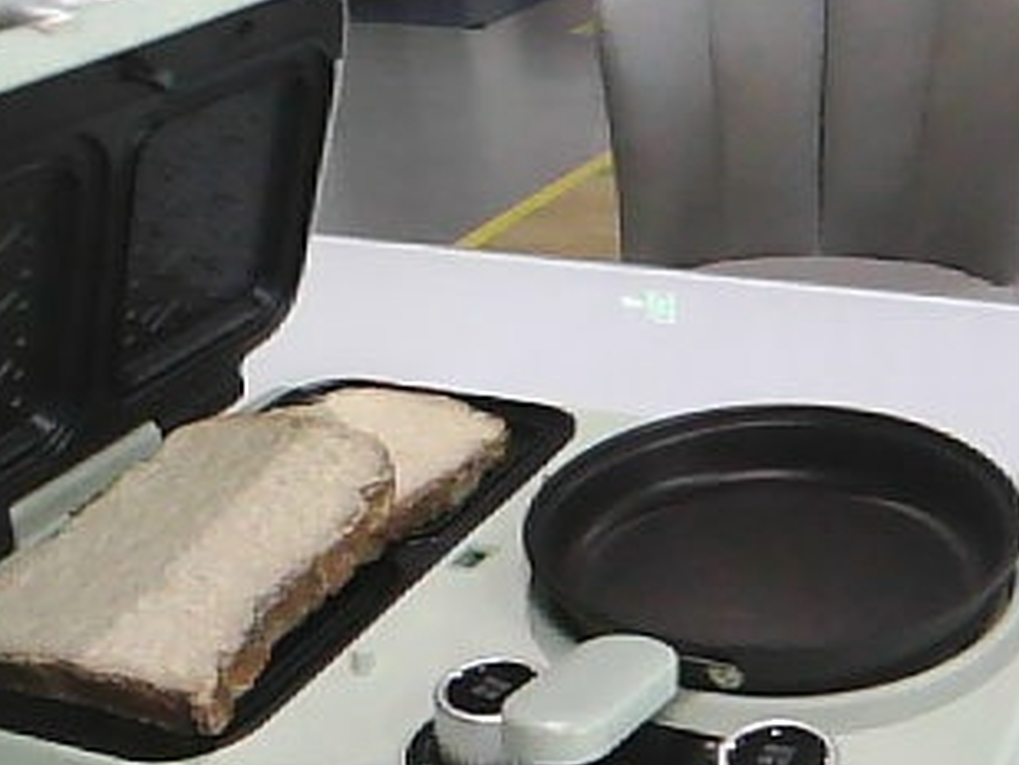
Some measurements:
### Tell me how wide the bread near (153,605) is.
About 0.133 metres.

